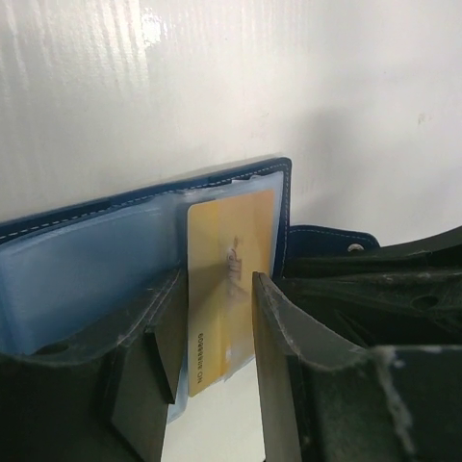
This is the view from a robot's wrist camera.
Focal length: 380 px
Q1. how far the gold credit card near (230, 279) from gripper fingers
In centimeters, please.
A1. 1.5 cm.

